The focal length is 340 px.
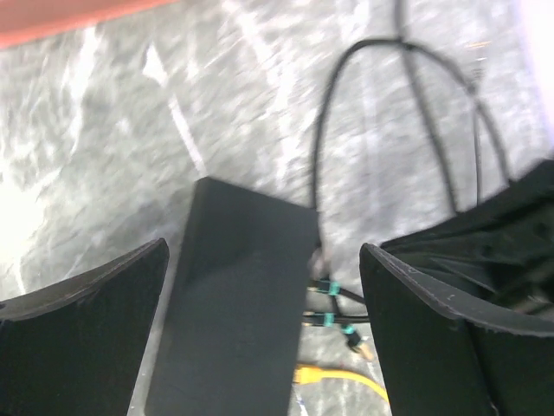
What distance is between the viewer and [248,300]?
23.5 cm

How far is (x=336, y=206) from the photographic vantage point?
31.6 cm

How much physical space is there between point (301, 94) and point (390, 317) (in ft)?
0.780

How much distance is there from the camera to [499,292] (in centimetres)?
21.3

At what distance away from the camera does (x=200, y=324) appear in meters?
0.216

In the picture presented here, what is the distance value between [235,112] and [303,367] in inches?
8.24

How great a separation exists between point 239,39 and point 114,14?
9.3 cm

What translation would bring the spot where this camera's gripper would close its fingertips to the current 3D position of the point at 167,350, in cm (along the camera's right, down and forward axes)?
(-6.1, 6.8, 5.7)

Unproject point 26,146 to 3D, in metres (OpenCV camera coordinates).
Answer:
(-0.146, -0.037, 0.196)

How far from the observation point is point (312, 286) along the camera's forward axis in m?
0.272

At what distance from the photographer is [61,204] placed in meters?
0.203

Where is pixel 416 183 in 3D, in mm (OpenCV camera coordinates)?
(158, -30, 378)

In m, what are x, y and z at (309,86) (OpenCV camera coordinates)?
(0.031, -0.113, 0.307)

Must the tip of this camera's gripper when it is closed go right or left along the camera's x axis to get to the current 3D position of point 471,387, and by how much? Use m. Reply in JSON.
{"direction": "right", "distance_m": 0.044}

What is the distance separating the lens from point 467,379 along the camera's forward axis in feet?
0.215

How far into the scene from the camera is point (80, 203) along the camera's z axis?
20.8cm

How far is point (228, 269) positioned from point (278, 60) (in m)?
0.184

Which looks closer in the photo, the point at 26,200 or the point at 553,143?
the point at 26,200

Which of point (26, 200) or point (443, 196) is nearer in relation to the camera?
point (26, 200)

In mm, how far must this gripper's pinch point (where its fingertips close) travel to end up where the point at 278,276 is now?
105

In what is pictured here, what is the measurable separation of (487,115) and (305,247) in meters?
0.380

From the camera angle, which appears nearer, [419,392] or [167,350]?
[419,392]

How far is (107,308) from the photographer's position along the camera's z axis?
0.326 feet

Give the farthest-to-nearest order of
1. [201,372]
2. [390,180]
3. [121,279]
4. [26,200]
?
[390,180] → [201,372] → [26,200] → [121,279]

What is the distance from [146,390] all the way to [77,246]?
10.5 cm

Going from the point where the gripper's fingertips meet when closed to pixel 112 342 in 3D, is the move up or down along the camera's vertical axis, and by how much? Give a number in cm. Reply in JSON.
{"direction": "down", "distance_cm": 2.3}

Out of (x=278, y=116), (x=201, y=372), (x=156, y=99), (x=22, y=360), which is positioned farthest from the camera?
(x=278, y=116)
